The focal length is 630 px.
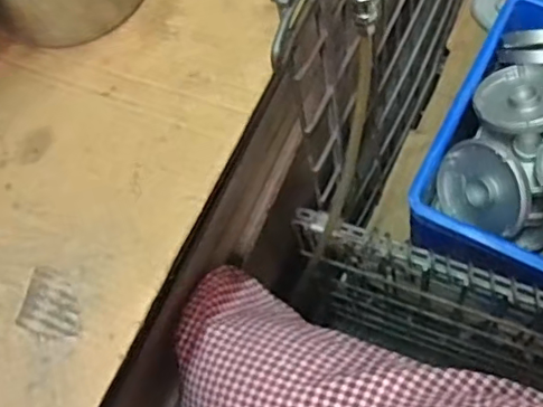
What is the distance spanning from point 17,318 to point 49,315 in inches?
0.81

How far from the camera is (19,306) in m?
0.448

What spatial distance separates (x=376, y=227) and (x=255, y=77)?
69.2 centimetres

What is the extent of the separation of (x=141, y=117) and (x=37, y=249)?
4.48 inches

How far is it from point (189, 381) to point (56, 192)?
195 millimetres

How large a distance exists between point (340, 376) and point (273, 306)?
0.140 m

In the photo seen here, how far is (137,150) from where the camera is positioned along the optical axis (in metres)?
0.475

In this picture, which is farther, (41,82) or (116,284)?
(41,82)

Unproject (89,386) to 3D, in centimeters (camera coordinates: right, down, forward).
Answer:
(-10.7, 10.8, 42.0)

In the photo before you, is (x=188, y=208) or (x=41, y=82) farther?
(x=41, y=82)

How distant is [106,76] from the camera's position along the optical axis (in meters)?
0.510

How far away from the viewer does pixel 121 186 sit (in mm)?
465

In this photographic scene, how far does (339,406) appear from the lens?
47.7cm

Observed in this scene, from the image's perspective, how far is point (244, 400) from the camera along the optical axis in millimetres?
516

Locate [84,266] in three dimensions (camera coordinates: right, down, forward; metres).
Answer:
(-0.120, 0.039, 0.449)

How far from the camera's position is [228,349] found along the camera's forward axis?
54.7 cm

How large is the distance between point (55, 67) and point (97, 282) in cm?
18.7

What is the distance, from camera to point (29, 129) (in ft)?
1.642

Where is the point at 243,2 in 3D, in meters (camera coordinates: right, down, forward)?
(-0.022, -0.164, 0.506)

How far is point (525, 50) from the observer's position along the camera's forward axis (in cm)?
86.3
